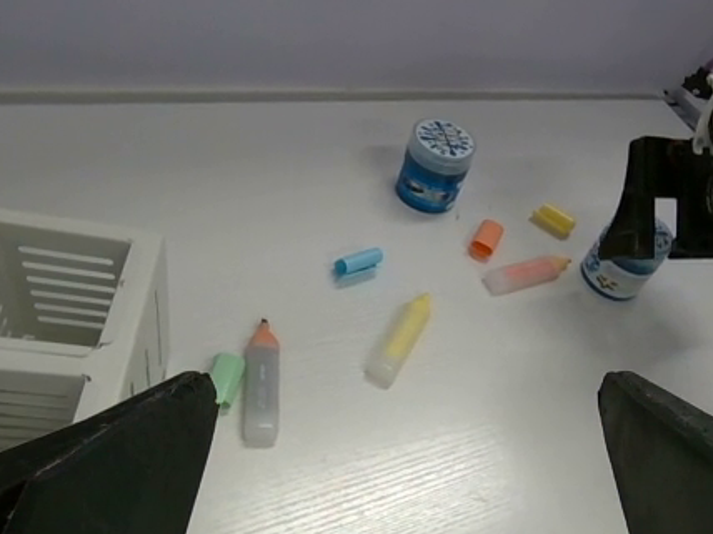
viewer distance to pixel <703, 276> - 68.1 centimetres.
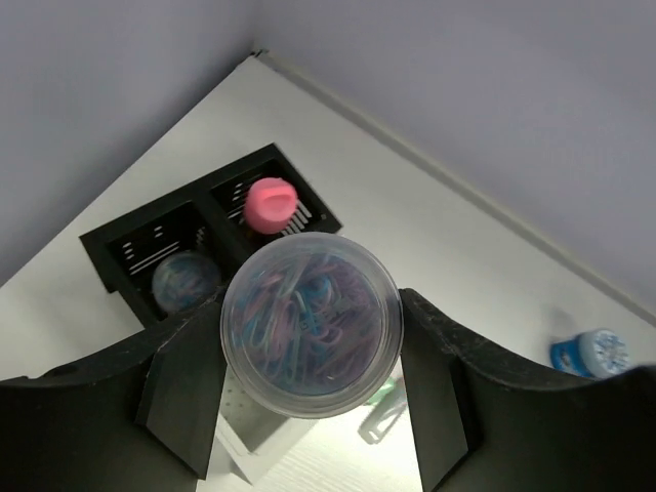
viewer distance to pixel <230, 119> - 54.0 centimetres.
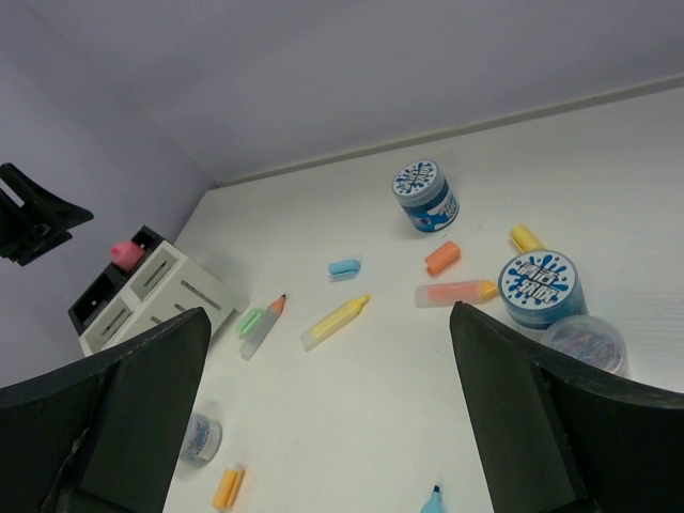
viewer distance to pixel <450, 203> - 52.2 centimetres.
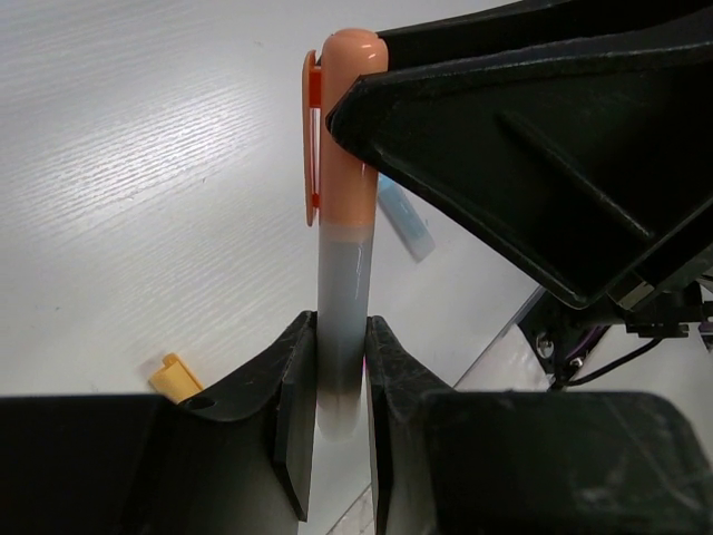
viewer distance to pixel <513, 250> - 10.6 centimetres.
